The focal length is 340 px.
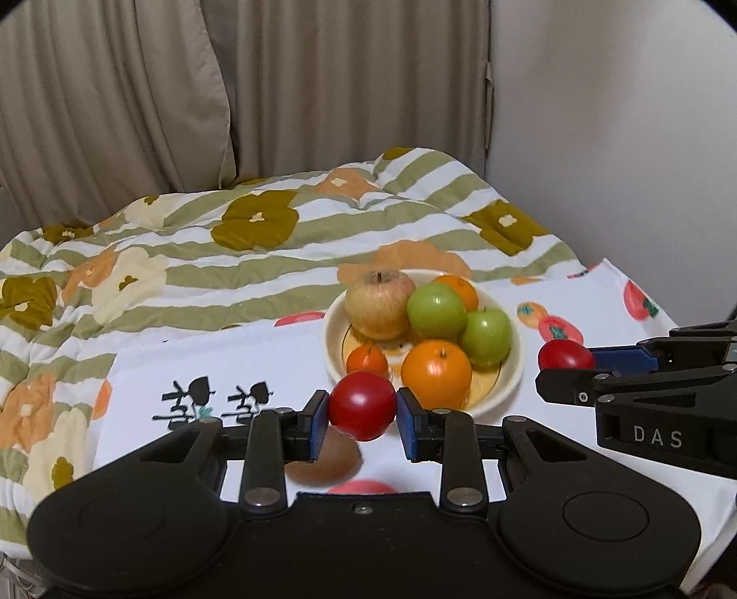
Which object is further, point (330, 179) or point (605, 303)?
point (330, 179)

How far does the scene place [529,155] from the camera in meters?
1.054

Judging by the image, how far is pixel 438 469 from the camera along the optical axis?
257 mm

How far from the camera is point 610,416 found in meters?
0.095

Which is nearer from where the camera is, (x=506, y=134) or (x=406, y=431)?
(x=406, y=431)

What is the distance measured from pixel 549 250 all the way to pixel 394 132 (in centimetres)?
84.4

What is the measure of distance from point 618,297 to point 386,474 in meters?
0.402

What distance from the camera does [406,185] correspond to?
1.058 m

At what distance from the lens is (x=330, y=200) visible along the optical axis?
0.880m

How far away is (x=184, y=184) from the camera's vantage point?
1082 millimetres

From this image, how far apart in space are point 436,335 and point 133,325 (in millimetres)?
688

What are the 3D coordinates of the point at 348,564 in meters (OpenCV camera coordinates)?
(-0.002, 0.039, 0.045)

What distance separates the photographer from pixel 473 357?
0.305 metres

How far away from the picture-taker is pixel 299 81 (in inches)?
39.64

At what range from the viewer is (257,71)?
3.025ft

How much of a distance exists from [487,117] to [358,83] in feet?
1.790

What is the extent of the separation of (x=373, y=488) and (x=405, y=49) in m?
1.383

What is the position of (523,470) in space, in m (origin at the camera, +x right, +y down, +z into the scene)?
(0.039, 0.036, 0.071)

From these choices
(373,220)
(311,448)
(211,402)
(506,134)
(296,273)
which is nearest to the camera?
(311,448)

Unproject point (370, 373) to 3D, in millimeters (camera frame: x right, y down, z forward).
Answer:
(3, 24, 149)

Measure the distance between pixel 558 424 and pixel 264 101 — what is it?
1274mm

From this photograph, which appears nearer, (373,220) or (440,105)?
(373,220)

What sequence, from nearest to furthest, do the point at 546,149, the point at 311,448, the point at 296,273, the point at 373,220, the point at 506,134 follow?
the point at 311,448 → the point at 296,273 → the point at 373,220 → the point at 546,149 → the point at 506,134
